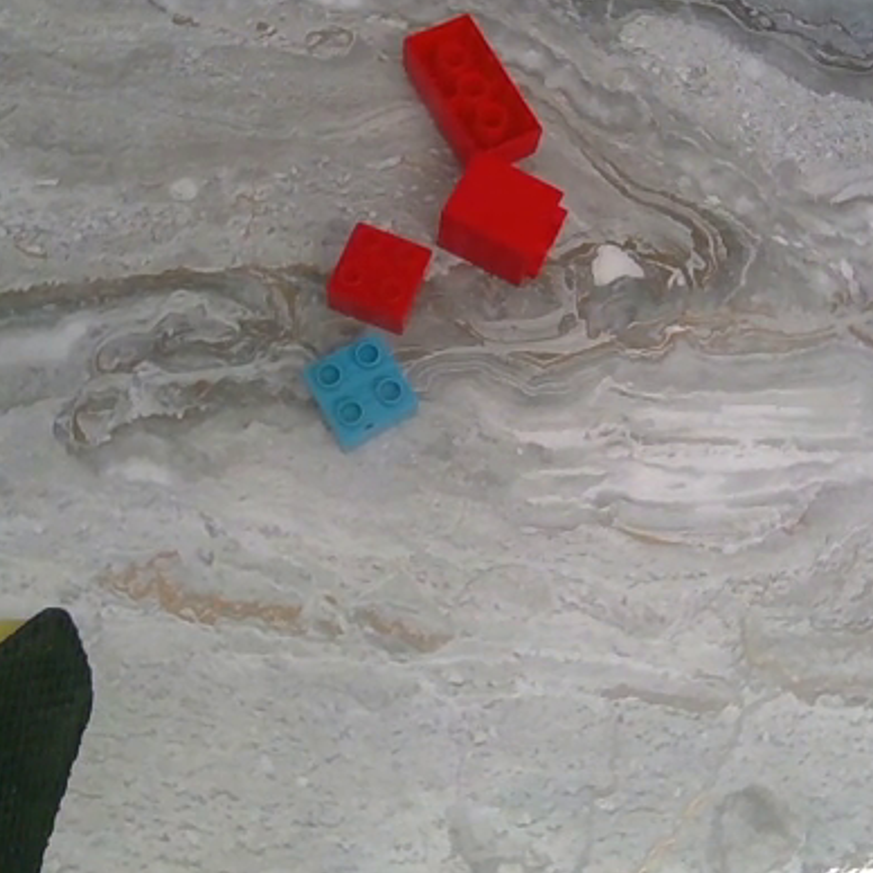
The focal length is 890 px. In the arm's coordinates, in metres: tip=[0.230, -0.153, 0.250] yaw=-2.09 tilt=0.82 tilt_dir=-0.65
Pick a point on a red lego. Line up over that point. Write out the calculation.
Red lego: at (466, 88)
Spot straight below the gripper: (416, 674)
Error right in the image ≈ 0.012 m
Error up in the image ≈ 0.228 m
Image right, in the arm's axes = (cos(yaw), sin(yaw)) = (cos(-2.09), sin(-2.09)) = (-0.496, -0.868)
Image up, in the arm's axes = (-sin(yaw), cos(yaw)) = (0.868, -0.496)
Move = error right × image right + error up × image up = 0.012 × (-0.496, -0.868) + 0.228 × (0.868, -0.496) = (0.192, -0.124) m
Target = tip + move = (0.230, -0.153) + (0.192, -0.124) = (0.422, -0.277) m
Length of the move = √(0.192² + (-0.124)²) = 0.229 m
Lined up to begin with (within 0.02 m)? 0.229 ≥ 0.02, so no
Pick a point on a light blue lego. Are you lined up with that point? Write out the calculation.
Light blue lego: at (361, 392)
Spot straight below the gripper: (416, 674)
Error right in the image ≈ -0.024 m
Error up in the image ≈ 0.096 m
Image right, in the arm's axes = (cos(yaw), sin(yaw)) = (cos(-2.09), sin(-2.09)) = (-0.496, -0.868)
Image up, in the arm's axes = (-sin(yaw), cos(yaw)) = (0.868, -0.496)
Move = error right × image right + error up × image up = -0.024 × (-0.496, -0.868) + 0.096 × (0.868, -0.496) = (0.095, -0.027) m
Target = tip + move = (0.230, -0.153) + (0.095, -0.027) = (0.325, -0.180) m
Length of the move = √(0.095² + (-0.027)²) = 0.099 m
Lined up (within 0.02 m)? 0.099 ≥ 0.02, so no
